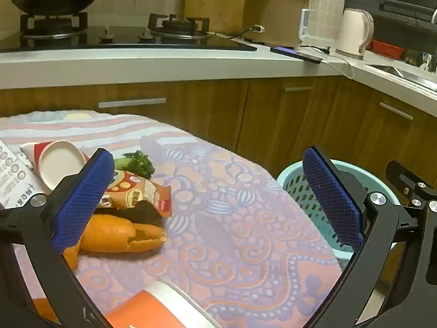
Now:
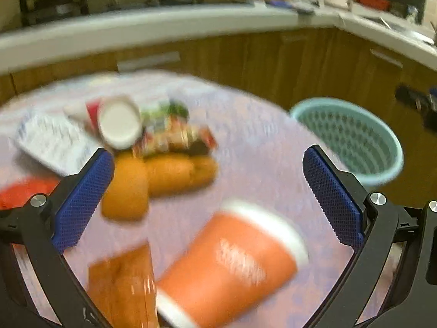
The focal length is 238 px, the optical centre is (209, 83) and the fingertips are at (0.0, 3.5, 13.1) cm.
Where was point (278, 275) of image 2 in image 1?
out of view
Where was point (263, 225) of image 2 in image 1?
[179, 318]
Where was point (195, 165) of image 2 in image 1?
[137, 230]
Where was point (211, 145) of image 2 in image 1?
[166, 208]
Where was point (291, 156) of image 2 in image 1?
[262, 229]
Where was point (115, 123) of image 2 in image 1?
[56, 169]
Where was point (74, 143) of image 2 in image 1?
[19, 178]
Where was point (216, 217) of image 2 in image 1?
[140, 295]
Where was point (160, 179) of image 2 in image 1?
[95, 237]
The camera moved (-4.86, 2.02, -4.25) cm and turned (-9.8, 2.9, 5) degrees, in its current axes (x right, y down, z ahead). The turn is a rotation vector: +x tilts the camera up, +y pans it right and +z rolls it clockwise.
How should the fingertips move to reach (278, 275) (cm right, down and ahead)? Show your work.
In image 1: out of view, so can't triangulate
Depth by eye: about 12.3 cm
Right of the camera: about 4.9 cm
Down from the camera: about 13.6 cm
From the fingertips = (right, down, depth) - fingertips = (4.9, 13.6, 12.3) - (0.0, 3.5, 13.1) = (4.9, 10.1, -0.8) cm
Between the fingers? no
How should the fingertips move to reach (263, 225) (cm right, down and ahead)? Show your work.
In image 1: (179, 318)
Lens distortion: too large to triangulate
Depth by eye: about 15.4 cm
Right of the camera: about 4.1 cm
Down from the camera: about 10.7 cm
From the fingertips = (right, down, depth) - fingertips = (4.1, 10.7, 15.4) - (0.0, 3.5, 13.1) = (4.1, 7.2, 2.3) cm
Between the fingers? no
